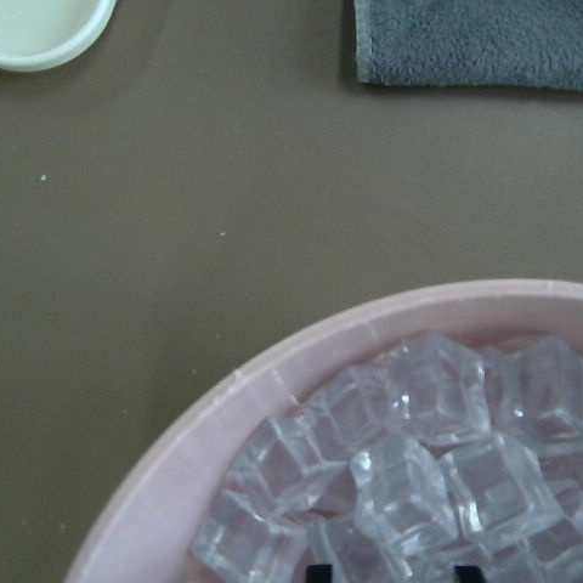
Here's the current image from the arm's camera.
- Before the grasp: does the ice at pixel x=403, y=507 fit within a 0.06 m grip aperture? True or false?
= True
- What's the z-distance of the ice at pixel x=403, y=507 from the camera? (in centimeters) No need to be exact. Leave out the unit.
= 15
